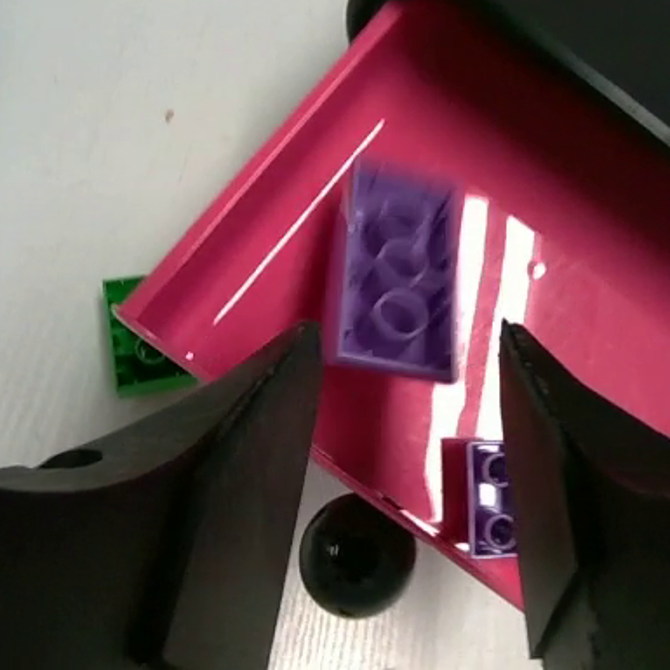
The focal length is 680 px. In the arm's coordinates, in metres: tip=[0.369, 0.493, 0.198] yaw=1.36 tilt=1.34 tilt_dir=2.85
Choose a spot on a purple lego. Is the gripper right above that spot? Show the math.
Purple lego: at (392, 288)
Spot straight below the gripper: (386, 361)
Gap right in the picture: about 0.000 m
Gap up in the picture: about 0.019 m
Picture right, in the arm's axes = (cos(yaw), sin(yaw)) = (cos(1.36), sin(1.36)) = (0.209, 0.978)
Picture up, in the arm's axes = (-sin(yaw), cos(yaw)) = (-0.978, 0.209)
Move = gap right * picture right + gap up * picture up = 0.000 * (0.209, 0.978) + 0.019 * (-0.978, 0.209) = (-0.019, 0.004) m
Goal = tip + move = (0.369, 0.493) + (-0.019, 0.004) = (0.350, 0.497) m
Length of the move = sqrt((-0.019)^2 + 0.004^2) = 0.019 m
Lined up (within 0.02 m)? 0.019 < 0.02, so yes
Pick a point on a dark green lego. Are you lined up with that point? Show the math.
Dark green lego: at (145, 373)
Spot straight below the gripper: (386, 361)
Gap right in the picture: about -0.065 m
Gap up in the picture: about 0.027 m
Picture right, in the arm's axes = (cos(yaw), sin(yaw)) = (cos(1.36), sin(1.36)) = (0.209, 0.978)
Picture up, in the arm's axes = (-sin(yaw), cos(yaw)) = (-0.978, 0.209)
Move = gap right * picture right + gap up * picture up = -0.065 * (0.209, 0.978) + 0.027 * (-0.978, 0.209) = (-0.040, -0.058) m
Goal = tip + move = (0.369, 0.493) + (-0.040, -0.058) = (0.329, 0.435) m
Length of the move = sqrt((-0.040)^2 + (-0.058)^2) = 0.070 m
Lined up (within 0.02 m)? 0.070 >= 0.02, so no
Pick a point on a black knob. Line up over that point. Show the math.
Black knob: at (357, 557)
Spot straight below the gripper: (386, 361)
Gap right in the picture: about 0.003 m
Gap up in the picture: about -0.043 m
Picture right, in the arm's axes = (cos(yaw), sin(yaw)) = (cos(1.36), sin(1.36)) = (0.209, 0.978)
Picture up, in the arm's axes = (-sin(yaw), cos(yaw)) = (-0.978, 0.209)
Move = gap right * picture right + gap up * picture up = 0.003 * (0.209, 0.978) + (-0.043) * (-0.978, 0.209) = (0.043, -0.006) m
Goal = tip + move = (0.369, 0.493) + (0.043, -0.006) = (0.412, 0.487) m
Length of the move = sqrt(0.043^2 + (-0.006)^2) = 0.043 m
Already lined up (within 0.02 m)? 0.043 >= 0.02, so no
